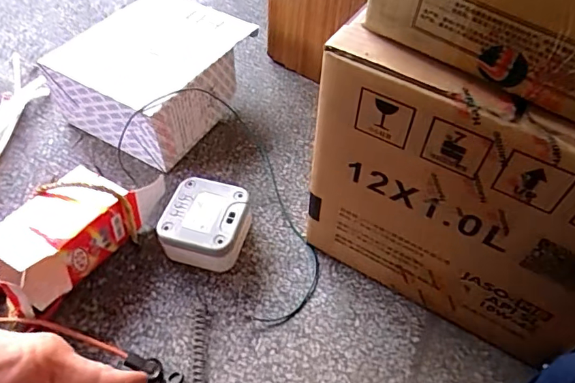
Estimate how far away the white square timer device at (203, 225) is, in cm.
43.1
